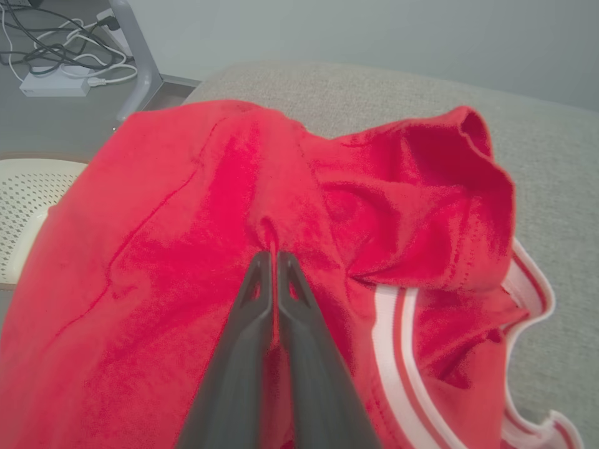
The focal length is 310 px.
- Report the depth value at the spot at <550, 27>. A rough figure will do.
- Estimated at 15 inches.
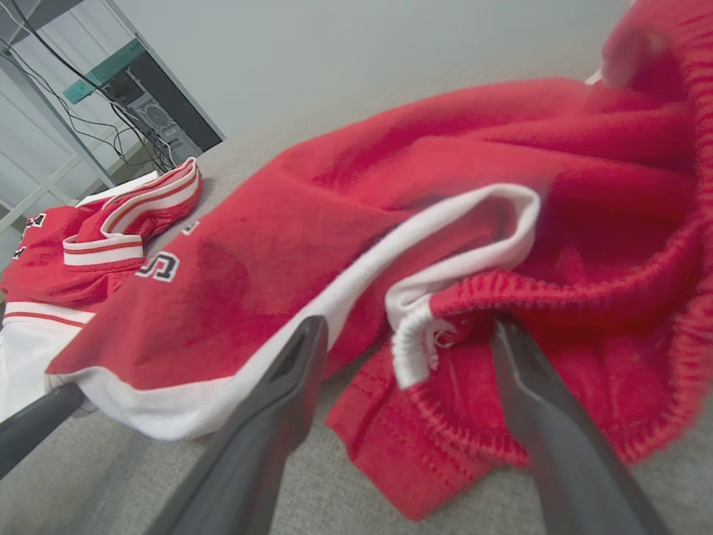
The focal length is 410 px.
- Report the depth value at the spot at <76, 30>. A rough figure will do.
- Estimated at 61 inches.
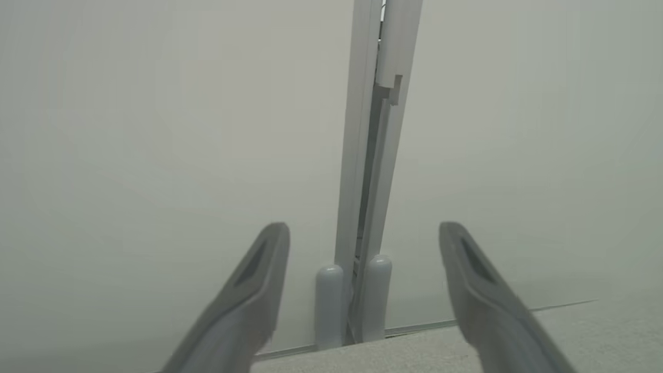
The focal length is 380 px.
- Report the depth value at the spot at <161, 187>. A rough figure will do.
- Estimated at 16 inches.
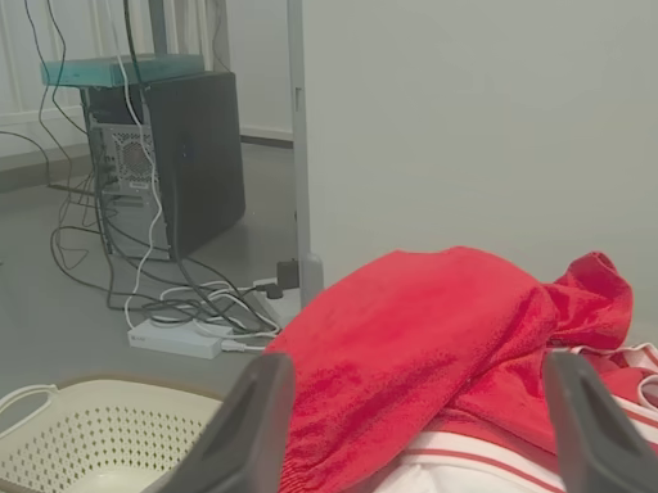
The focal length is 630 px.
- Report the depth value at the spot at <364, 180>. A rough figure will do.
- Estimated at 36 inches.
